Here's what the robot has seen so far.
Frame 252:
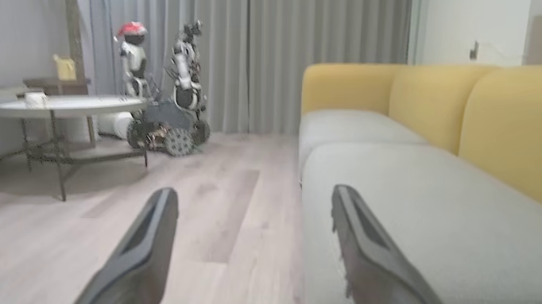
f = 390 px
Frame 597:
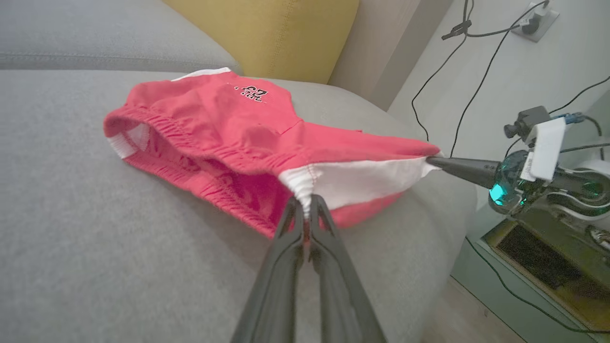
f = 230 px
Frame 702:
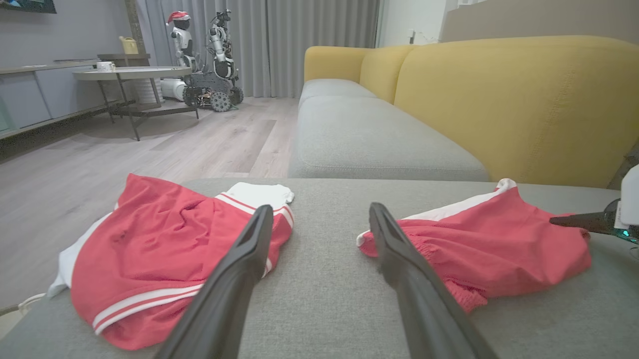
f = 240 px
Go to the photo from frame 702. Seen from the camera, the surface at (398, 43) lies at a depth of 2.37 m.
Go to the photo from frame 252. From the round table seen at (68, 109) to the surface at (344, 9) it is 2.61 m.
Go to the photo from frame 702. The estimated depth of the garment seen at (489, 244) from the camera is 0.23 m.
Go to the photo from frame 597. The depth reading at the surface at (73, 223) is 0.14 m.
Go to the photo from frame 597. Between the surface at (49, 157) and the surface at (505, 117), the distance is 1.11 m.
